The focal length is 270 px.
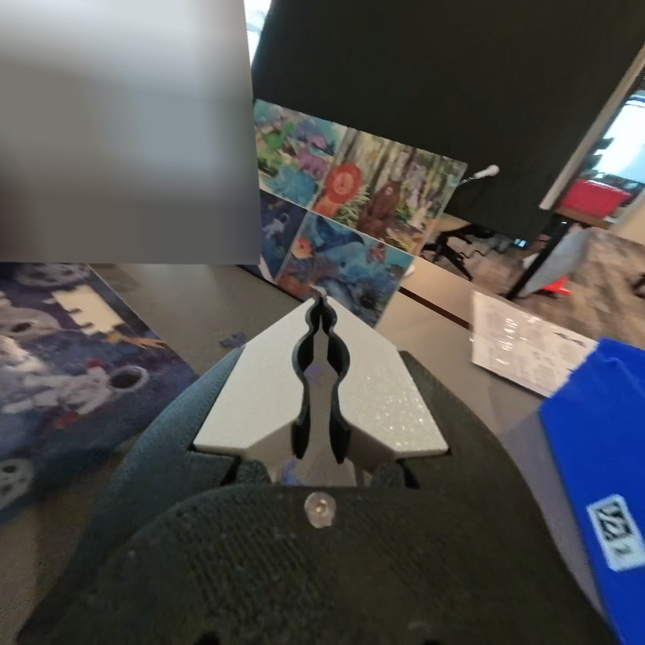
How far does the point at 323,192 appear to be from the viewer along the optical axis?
1.135ft

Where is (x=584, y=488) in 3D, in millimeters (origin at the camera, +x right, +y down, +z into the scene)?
(213, 135, 220)

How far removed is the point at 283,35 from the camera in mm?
364

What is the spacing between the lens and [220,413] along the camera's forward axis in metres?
0.072

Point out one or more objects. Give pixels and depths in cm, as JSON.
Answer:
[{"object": "printed paper sheet", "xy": [523, 345], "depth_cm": 39.6}]

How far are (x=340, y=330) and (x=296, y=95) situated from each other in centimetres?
40.3

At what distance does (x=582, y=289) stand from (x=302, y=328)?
3.752 m

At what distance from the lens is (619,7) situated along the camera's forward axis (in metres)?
0.246

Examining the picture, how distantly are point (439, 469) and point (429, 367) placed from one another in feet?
0.917

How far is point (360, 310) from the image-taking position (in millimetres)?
331

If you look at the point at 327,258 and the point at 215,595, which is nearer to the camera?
the point at 215,595

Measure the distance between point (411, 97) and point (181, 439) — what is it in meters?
0.406

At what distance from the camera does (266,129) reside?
0.372 m

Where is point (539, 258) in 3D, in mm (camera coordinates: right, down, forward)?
(1256, -371, 1568)

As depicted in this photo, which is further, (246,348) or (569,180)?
(569,180)

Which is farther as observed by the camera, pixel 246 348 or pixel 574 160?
pixel 574 160

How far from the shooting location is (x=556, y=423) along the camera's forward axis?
271mm

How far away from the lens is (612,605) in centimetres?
17.5
